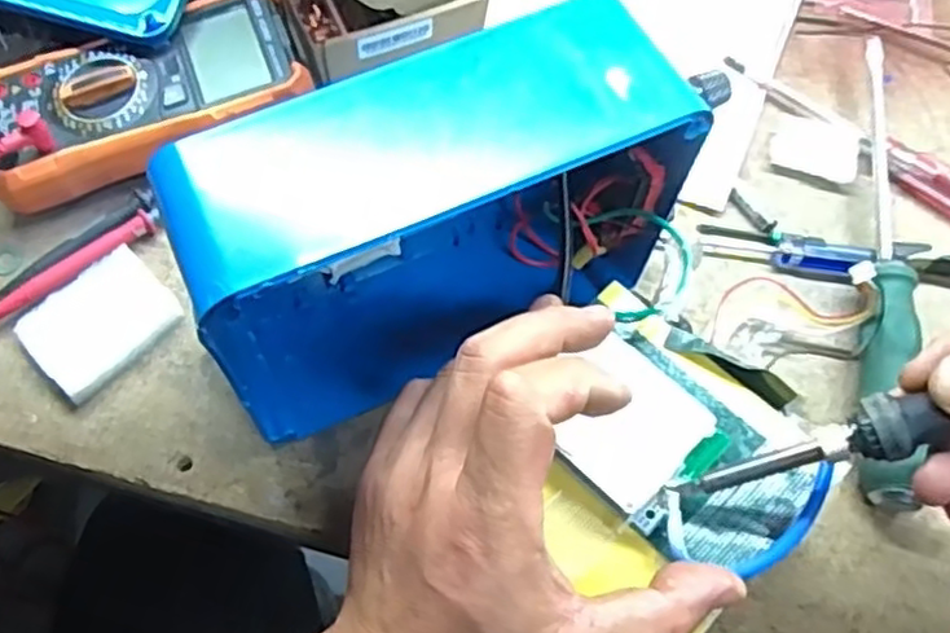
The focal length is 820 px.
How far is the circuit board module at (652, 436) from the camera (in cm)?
32.4
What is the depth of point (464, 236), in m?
0.321
